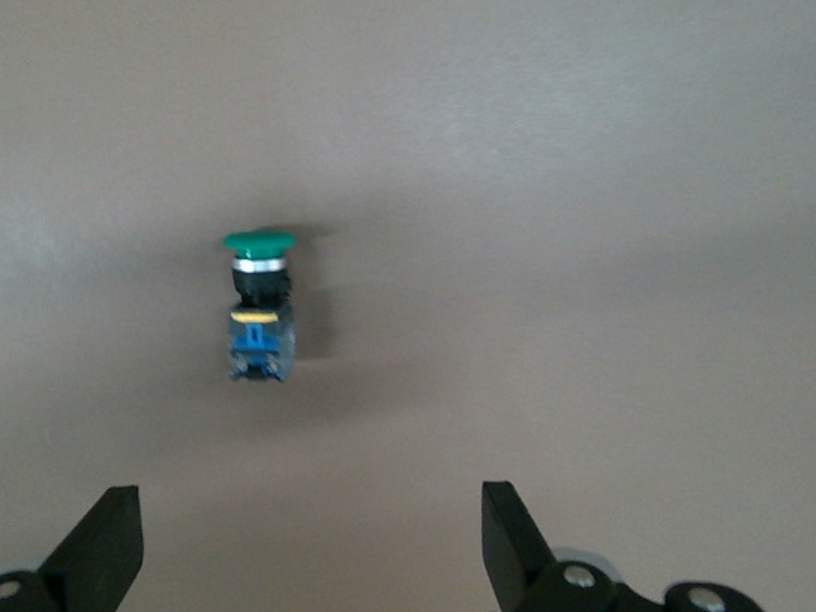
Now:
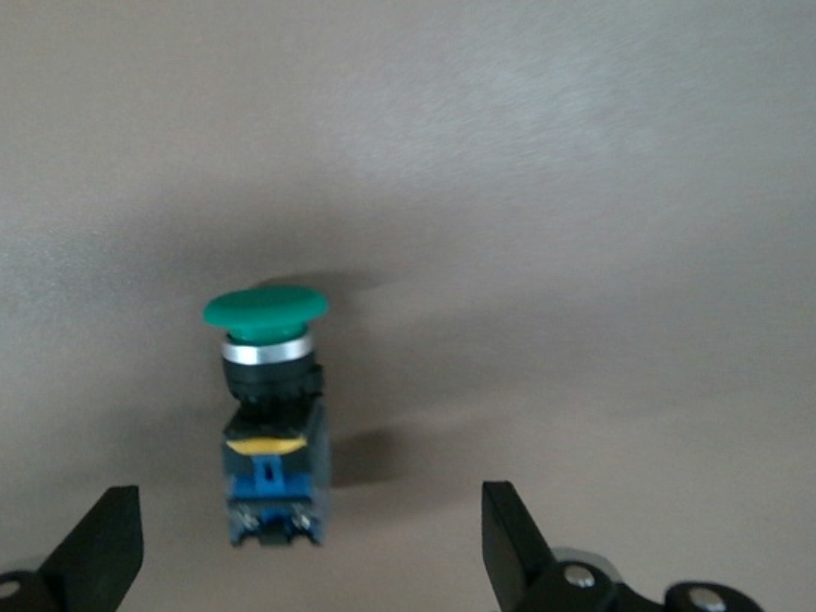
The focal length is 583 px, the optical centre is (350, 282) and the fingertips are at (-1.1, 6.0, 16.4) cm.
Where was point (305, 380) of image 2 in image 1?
[279, 284]
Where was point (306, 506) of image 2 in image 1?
[275, 356]
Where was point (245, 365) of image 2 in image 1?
[244, 271]
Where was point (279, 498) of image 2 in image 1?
[260, 351]
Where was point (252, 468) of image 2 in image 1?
[245, 332]
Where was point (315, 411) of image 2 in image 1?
[285, 305]
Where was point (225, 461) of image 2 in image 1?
[230, 326]
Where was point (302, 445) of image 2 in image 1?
[275, 319]
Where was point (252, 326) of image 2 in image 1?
[251, 248]
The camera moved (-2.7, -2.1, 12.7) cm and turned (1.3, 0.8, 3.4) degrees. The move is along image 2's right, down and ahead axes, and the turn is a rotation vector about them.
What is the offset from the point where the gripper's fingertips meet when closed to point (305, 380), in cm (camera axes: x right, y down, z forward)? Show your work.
In image 1: (279, 284)
Lens distortion: small
Without the rotation = (279, 284) rotated by (-1.3, -0.8, -3.4) degrees = (271, 302)
Parallax in y = 302 - 380 = -78 px
Pixels from centre = 302 - 282 = 20 px
Depth = (focal length * move down - pixels from centre * move ahead) / parallax = (583 * (-2.1) - 20 * 12.7) / (-78) = (-1224.3 - 254) / (-78) = -1478.3 / (-78) = 19.0 cm
Right of the camera = (x - centre x) * depth / focal length = (305 - 350) * 19.0 / 583 = -1.5 cm
Down from the camera = (y - centre y) * depth / focal length = (380 - 282) * 19.0 / 583 = 3.2 cm
Offset = (right, down, depth) - fingertips = (-1.5, 3.2, 19.0) - (-1.1, 6.0, 16.4) = (-0.4, -2.8, 2.6) cm
If I closed now, would that point be between the fingertips? no
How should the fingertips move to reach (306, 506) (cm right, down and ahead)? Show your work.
In image 1: (275, 356)
Lens distortion: small
Without the rotation = (275, 356) rotated by (-1.3, -0.8, -3.4) degrees = (271, 374)
Parallax in y = 374 - 506 = -132 px
Pixels from centre = 374 - 282 = 92 px
Depth = (focal length * move down - pixels from centre * move ahead) / parallax = (583 * (-2.1) - 92 * 12.7) / (-132) = (-1224.3 - 1168.4) / (-132) = -2392.7 / (-132) = 18.1 cm
Right of the camera = (x - centre x) * depth / focal length = (306 - 350) * 18.1 / 583 = -1.4 cm
Down from the camera = (y - centre y) * depth / focal length = (506 - 282) * 18.1 / 583 = 7.0 cm
Offset = (right, down, depth) - fingertips = (-1.4, 7.0, 18.1) - (-1.1, 6.0, 16.4) = (-0.3, 1.0, 1.7) cm
If I closed now, would that point be between the fingertips? no
